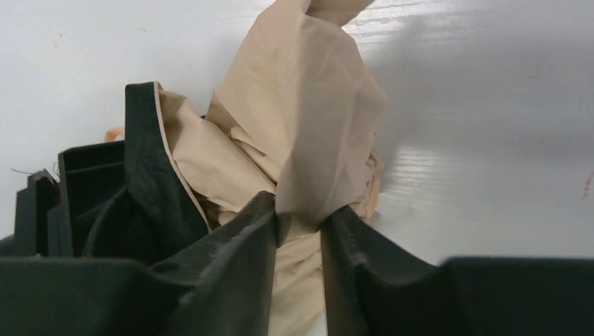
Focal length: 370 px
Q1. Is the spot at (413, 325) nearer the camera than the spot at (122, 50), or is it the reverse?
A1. The spot at (413, 325).

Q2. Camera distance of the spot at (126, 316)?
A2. About 34 mm.

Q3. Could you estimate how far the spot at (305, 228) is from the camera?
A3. About 130 mm.

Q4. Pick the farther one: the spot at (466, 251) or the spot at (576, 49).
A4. The spot at (466, 251).

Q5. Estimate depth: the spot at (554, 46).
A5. About 181 mm.

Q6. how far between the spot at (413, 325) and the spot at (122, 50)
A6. About 309 mm.

